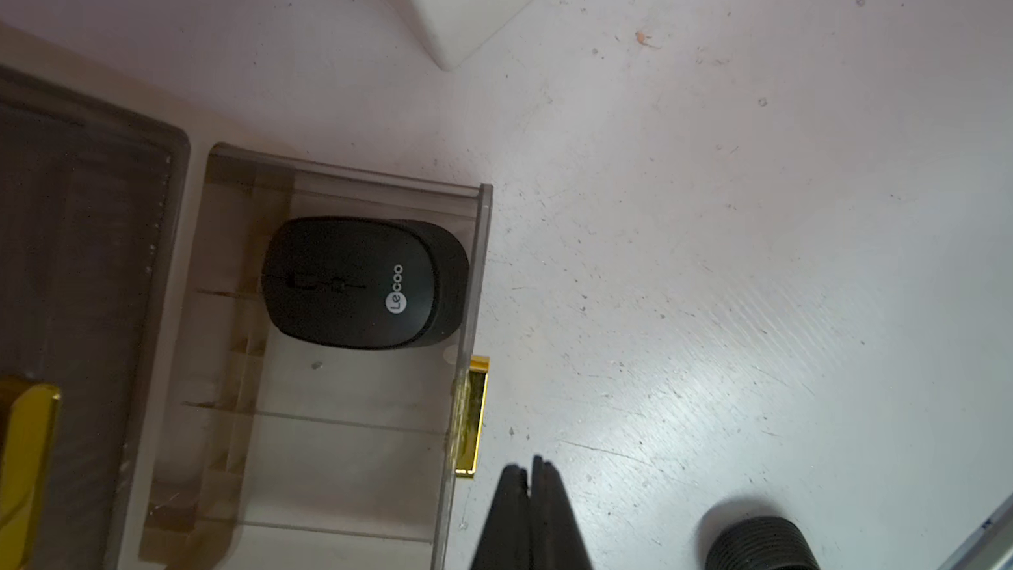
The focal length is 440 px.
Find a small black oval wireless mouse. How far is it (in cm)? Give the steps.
Pixel: (365, 284)
Opposite edges: (361, 349), (368, 219)
Span in the image = sqrt((368 - 361)^2 + (349 - 219)^2) = 130 px
True span ≈ 5.7 cm
Depth = focal length * true span / span in the image = 440 * 5.7 / 130 = 19.3 cm
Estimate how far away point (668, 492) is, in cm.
24.8
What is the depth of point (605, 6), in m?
0.250
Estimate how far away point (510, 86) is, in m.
0.248
